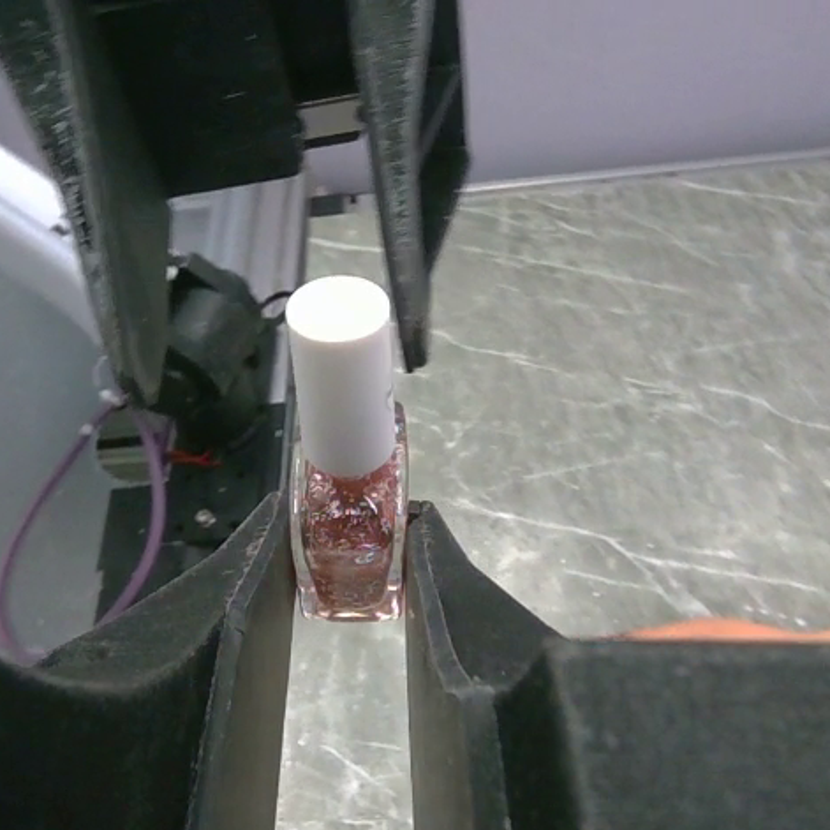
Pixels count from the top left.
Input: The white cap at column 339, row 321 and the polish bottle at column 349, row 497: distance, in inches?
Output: Best guess: 1.3 in.
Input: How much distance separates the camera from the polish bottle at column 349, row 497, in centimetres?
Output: 12.9 cm from the camera.
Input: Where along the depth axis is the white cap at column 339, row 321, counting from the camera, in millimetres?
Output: Around 111 mm.
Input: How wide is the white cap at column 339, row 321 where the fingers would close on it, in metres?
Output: It's about 0.015 m across.
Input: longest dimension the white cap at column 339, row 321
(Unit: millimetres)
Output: Approximately 32 mm.
